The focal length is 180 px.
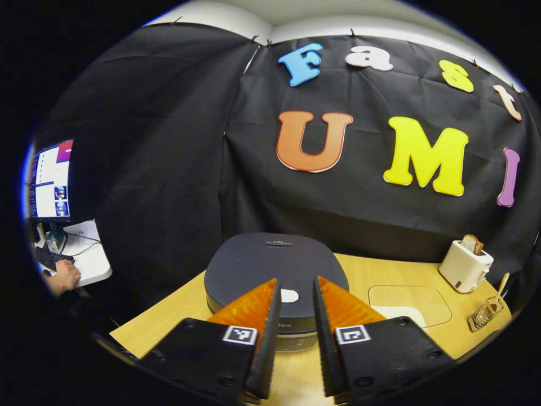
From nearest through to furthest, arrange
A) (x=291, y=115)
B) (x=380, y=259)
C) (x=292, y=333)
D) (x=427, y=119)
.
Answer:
(x=292, y=333) → (x=427, y=119) → (x=380, y=259) → (x=291, y=115)

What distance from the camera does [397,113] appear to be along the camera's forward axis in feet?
1.436

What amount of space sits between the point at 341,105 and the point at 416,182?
439 millimetres

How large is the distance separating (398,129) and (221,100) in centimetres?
79.3

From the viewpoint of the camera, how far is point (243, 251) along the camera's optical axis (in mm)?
284

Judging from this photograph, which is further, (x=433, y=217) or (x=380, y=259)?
(x=380, y=259)

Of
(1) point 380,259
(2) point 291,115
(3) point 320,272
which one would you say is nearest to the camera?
(3) point 320,272

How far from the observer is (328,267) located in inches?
9.56

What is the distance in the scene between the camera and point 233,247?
0.971ft

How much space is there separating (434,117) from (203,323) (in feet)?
2.551

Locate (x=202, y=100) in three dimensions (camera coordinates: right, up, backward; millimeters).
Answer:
(-349, 542, -678)

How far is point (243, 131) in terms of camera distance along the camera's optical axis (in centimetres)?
74.5

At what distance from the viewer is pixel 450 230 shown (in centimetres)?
40.7

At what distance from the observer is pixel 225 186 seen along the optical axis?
816mm

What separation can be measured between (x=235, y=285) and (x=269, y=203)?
543 mm

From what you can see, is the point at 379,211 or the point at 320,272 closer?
the point at 320,272

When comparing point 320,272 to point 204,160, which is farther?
point 204,160

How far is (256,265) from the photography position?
0.813 ft

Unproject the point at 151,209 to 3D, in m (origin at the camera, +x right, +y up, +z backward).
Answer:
(-0.556, -0.031, -0.693)

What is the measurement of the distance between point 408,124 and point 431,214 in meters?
0.377

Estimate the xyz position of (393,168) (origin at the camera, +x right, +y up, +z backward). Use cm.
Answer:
(41.3, 13.6, -49.3)

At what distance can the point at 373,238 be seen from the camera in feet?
1.896

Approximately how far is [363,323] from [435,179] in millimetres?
637
